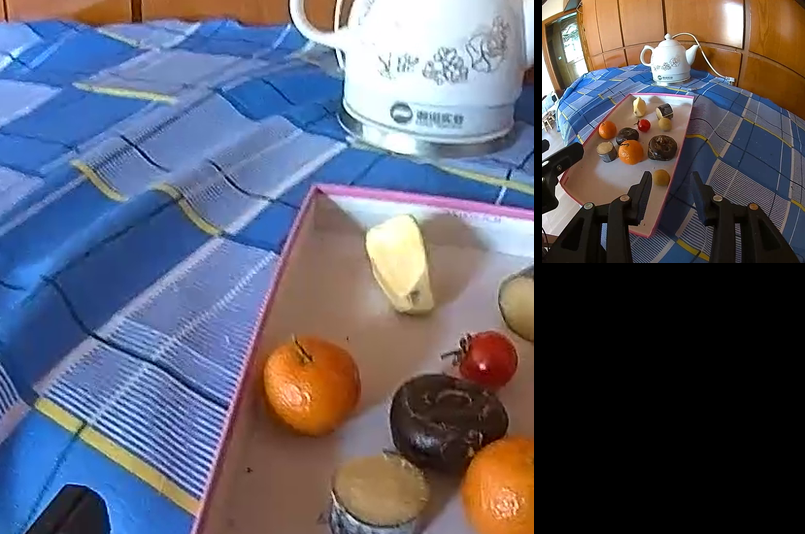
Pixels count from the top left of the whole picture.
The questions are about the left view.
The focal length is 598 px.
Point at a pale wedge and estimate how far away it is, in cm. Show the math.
Pixel: (400, 262)
Edge pixels: (388, 219), (412, 316)
Size in pixels = √((412 - 388)² + (316 - 219)²) = 100 px
Real size ≈ 5.2 cm
Depth = focal length · real size / size in pixels = 598 · 5.2 / 100 = 31.1 cm
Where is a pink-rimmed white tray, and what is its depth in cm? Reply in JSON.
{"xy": [219, 510], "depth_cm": 19.7}
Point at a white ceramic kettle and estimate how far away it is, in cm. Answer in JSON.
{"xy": [429, 56], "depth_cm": 40.4}
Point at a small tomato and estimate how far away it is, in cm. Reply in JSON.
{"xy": [488, 358], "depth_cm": 25.3}
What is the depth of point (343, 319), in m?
0.296
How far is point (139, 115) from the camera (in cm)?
48.8
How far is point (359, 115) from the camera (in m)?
0.467
